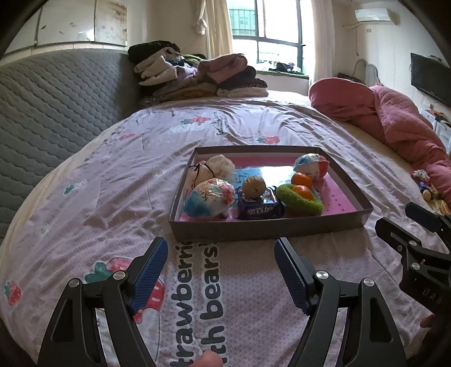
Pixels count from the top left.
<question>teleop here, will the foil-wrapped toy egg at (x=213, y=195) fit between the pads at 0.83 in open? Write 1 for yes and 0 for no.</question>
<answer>0</answer>
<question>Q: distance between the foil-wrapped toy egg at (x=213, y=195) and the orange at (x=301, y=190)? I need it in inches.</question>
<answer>4.8 in</answer>
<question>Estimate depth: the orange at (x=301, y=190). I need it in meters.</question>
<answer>0.226 m</answer>
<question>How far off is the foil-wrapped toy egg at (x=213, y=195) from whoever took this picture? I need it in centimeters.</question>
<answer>21.5 cm</answer>
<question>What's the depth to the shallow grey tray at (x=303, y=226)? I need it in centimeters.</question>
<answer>20.1 cm</answer>
